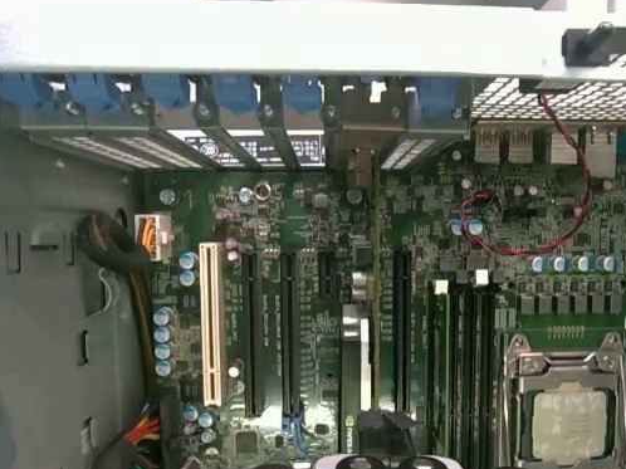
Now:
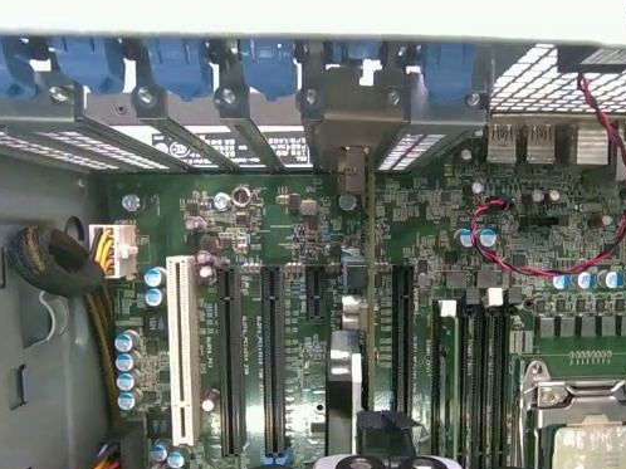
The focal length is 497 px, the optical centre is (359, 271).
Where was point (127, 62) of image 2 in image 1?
[191, 84]
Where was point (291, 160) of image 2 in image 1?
[305, 159]
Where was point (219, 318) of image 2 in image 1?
[243, 297]
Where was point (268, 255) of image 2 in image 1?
[285, 242]
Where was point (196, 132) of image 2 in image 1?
[234, 136]
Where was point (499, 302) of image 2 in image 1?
[485, 282]
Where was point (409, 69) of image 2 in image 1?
[407, 89]
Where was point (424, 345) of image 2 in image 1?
[420, 320]
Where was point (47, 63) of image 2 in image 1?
[128, 85]
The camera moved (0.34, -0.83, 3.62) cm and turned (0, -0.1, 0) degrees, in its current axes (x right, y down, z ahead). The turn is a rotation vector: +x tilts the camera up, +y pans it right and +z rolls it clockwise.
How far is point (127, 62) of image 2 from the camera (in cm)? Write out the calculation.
Same point in image 1: (191, 84)
Lens distortion: small
Without the rotation = (191, 84) rotated by (0, 0.1, 0) degrees = (192, 84)
Shift in x = 192 - 127 = 65 px
Pixels from centre = 192 - 359 = -167 px
Depth = (focal length * move right - pixels from centre * move ahead) / shift = (497 * 0.34 - (-167) * 3.62) / 65 = (168.98 - (-604.54)) / 65 = 773.52 / 65 = 11.9 cm
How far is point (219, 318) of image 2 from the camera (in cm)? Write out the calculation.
Same point in image 1: (243, 297)
Lens distortion: small
Without the rotation = (243, 297) rotated by (0, 0.1, 0) degrees = (244, 297)
Shift in x = 244 - 219 = 25 px
Pixels from centre = 244 - 359 = -115 px
Depth = (focal length * move right - pixels from centre * move ahead) / shift = (497 * 0.34 - (-115) * 3.62) / 25 = (168.98 - (-416.3)) / 25 = 585.28 / 25 = 23.4 cm
